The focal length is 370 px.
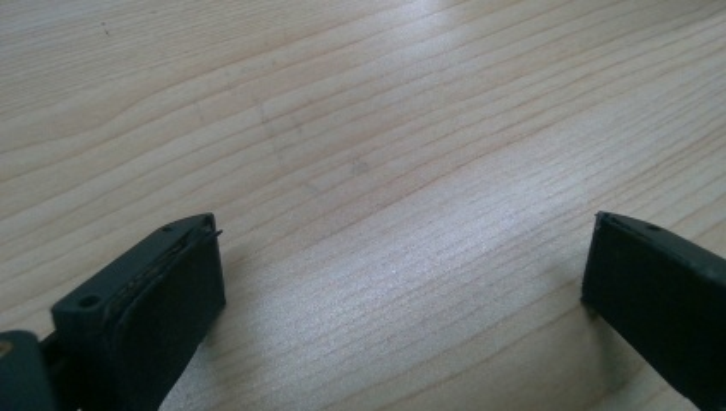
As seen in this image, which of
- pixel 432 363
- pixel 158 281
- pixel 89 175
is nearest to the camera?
pixel 158 281

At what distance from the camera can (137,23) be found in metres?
0.14

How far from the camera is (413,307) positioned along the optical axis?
95 millimetres

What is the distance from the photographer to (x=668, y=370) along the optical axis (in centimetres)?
6.5

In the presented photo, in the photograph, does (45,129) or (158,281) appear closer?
(158,281)

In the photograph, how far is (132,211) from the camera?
0.11 meters

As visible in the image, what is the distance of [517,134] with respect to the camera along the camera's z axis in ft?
0.39

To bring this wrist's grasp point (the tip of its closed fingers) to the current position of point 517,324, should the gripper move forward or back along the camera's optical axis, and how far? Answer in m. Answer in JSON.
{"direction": "back", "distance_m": 0.020}

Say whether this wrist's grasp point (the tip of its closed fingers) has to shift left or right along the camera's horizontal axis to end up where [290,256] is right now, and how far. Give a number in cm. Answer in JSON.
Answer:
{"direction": "left", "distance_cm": 3.0}

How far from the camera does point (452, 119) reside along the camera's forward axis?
0.12m

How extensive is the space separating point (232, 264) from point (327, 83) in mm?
69

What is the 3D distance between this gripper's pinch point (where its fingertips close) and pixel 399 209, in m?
0.009

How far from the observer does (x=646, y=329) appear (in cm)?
6.9

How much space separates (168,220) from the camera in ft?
0.35

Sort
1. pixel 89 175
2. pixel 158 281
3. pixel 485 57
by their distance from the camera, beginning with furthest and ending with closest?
pixel 485 57 > pixel 89 175 > pixel 158 281

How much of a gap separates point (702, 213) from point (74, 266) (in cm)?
17.7

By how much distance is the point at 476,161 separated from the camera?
0.11 m

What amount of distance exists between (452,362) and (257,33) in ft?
0.43

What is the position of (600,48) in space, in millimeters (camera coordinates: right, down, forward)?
(87, -58, 135)

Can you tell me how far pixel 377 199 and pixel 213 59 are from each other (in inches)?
3.25

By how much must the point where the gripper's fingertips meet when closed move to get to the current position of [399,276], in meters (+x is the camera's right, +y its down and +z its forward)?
(0.000, 0.011, -0.014)

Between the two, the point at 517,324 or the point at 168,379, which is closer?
the point at 168,379

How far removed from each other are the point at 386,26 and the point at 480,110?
5.1 cm

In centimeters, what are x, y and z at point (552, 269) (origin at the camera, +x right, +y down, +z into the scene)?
(5.1, 1.7, 9.9)

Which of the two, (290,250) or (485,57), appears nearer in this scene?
(290,250)

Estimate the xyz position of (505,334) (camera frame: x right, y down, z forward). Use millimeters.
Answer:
(35, 32, 92)
